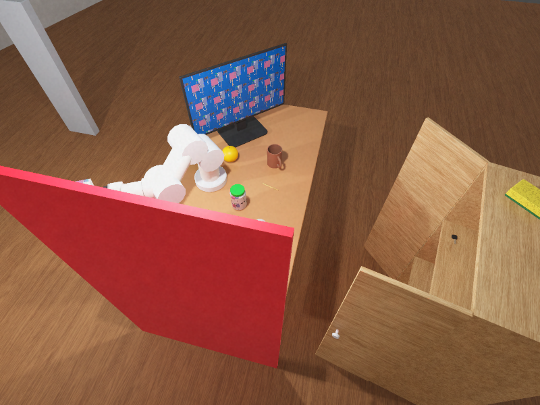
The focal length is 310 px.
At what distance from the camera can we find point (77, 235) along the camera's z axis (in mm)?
780

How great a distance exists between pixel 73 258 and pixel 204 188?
56.1 centimetres

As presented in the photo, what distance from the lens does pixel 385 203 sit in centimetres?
154.8

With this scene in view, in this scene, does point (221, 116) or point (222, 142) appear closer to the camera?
point (221, 116)

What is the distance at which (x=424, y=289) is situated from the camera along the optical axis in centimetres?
139.9

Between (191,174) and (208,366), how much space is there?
3.020ft

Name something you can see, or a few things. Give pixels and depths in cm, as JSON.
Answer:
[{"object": "mug", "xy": [275, 158], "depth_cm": 140.6}, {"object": "jar", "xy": [238, 196], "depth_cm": 123.6}, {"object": "monitor", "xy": [236, 94], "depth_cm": 142.4}]

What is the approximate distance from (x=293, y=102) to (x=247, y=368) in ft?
7.008

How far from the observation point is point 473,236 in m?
1.204

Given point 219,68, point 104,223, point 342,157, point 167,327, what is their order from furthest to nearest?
point 342,157 → point 167,327 → point 219,68 → point 104,223

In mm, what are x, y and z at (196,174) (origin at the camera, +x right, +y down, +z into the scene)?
(-323, -124, 1383)

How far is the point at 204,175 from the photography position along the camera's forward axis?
4.348ft

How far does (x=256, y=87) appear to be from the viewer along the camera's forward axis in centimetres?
146.0

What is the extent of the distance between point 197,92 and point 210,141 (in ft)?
0.750

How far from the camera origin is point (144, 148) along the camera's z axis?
2417mm

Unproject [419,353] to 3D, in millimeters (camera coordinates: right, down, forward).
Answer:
(476, 480, 996)

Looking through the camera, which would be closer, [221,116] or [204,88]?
[204,88]

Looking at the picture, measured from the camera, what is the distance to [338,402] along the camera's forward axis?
141.4 centimetres
